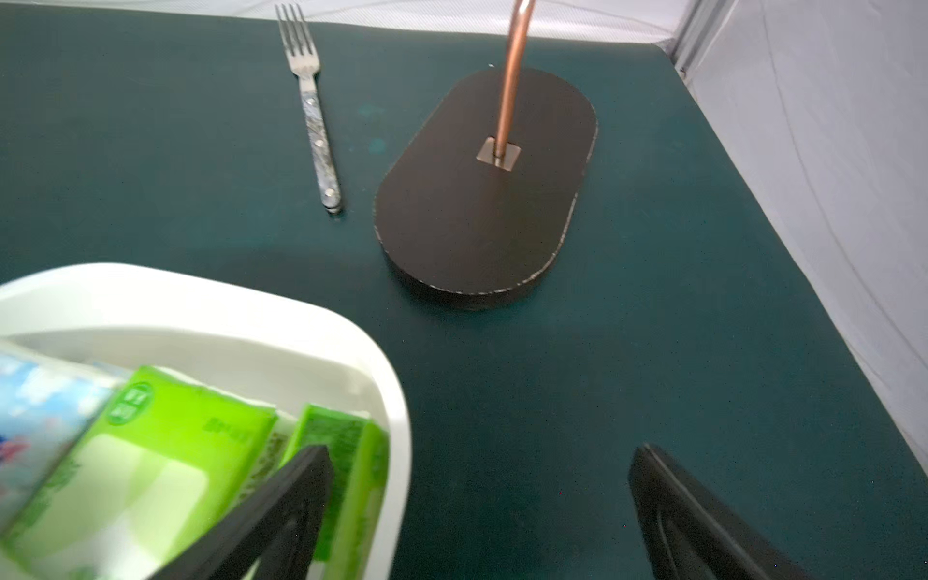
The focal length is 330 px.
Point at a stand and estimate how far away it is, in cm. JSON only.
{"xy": [481, 200], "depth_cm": 22.2}
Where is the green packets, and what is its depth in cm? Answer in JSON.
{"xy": [166, 453], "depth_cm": 9.9}
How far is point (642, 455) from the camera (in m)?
0.096
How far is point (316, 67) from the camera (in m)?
0.304
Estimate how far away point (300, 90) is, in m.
0.284
